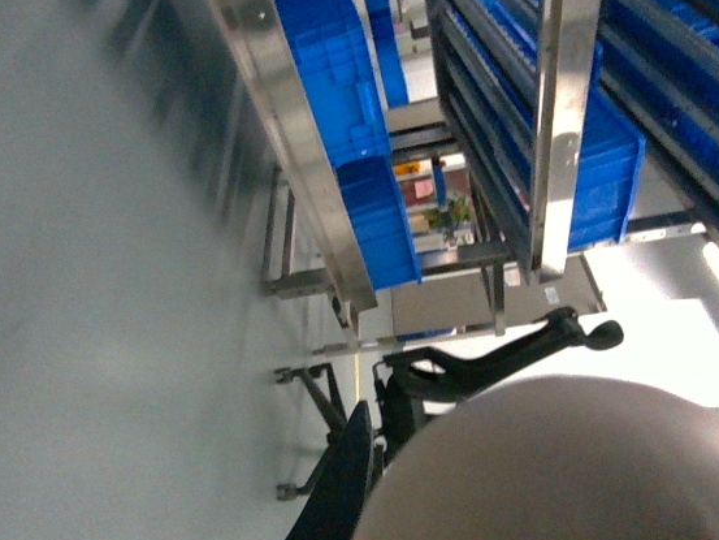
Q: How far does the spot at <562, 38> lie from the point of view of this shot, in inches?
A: 38.0 inches
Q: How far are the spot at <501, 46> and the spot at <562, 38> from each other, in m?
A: 0.397 meters
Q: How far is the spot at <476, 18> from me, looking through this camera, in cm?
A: 146.3 centimeters
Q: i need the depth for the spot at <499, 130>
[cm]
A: 160.6 centimeters
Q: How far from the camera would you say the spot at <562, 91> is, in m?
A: 1.053 meters
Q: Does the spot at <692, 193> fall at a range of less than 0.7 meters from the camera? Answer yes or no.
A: no
